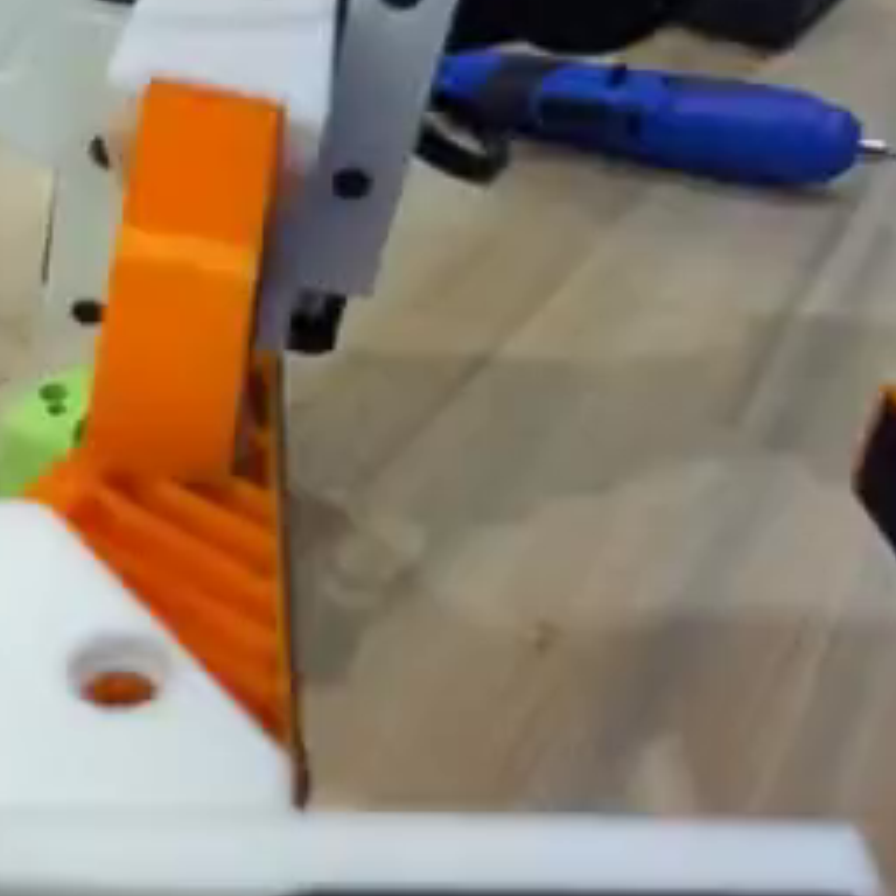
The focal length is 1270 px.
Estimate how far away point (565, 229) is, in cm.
57.9
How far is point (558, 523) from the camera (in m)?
0.421
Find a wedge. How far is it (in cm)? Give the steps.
Location: (190, 299)
Edges: (153, 473), (214, 90)
Size in the image = √((214 - 153)² + (473 - 90)²) = 388 px
Physical size ≈ 5.1 cm
Depth = focal length × physical size / size in the image = 1270 × 5.1 / 388 = 16.7 cm
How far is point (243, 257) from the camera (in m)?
0.156
